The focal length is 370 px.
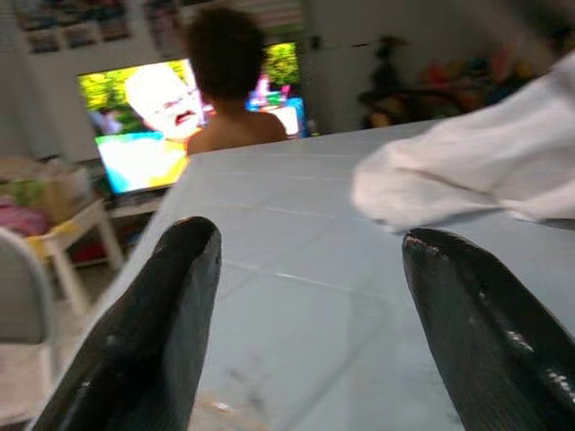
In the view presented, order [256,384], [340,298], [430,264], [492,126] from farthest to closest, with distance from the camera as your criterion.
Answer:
[492,126] > [340,298] > [256,384] > [430,264]

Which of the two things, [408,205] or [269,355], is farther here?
[408,205]

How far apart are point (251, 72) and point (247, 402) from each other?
847 mm

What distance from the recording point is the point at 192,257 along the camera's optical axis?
0.076 m

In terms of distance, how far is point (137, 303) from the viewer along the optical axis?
0.062m

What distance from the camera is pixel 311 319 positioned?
21.8cm

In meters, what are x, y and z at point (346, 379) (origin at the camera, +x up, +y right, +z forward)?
(-0.078, 0.027, 0.175)

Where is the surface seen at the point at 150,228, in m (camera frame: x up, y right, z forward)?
(-0.013, -0.158, 0.412)

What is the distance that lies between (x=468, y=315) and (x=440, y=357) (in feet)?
0.063

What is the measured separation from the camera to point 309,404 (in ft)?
0.540

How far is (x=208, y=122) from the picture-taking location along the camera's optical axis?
90.3 cm

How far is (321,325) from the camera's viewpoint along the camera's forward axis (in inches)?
8.35

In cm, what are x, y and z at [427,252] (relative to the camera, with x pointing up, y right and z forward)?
(-0.9, 3.2, 8.7)

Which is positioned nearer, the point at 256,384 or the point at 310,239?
the point at 256,384

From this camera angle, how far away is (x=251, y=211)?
1.335 feet

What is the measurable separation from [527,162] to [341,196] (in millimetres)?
176

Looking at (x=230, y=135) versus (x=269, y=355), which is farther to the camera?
(x=230, y=135)

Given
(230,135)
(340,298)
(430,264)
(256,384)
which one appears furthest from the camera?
(230,135)

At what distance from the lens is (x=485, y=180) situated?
31.8 centimetres

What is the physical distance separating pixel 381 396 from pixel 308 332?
0.056 metres

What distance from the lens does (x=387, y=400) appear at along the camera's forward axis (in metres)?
0.161

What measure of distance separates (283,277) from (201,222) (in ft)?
0.586

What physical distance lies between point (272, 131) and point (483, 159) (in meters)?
0.624
